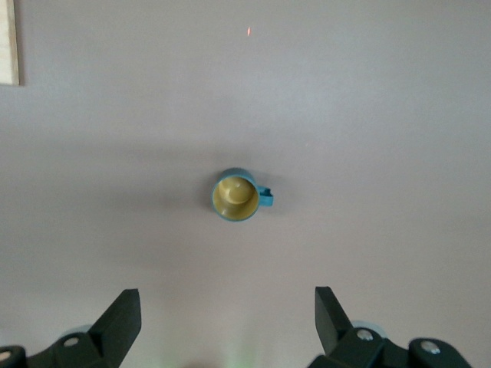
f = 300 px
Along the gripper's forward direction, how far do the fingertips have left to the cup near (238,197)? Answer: Roughly 0.417 meters ahead of the tips.
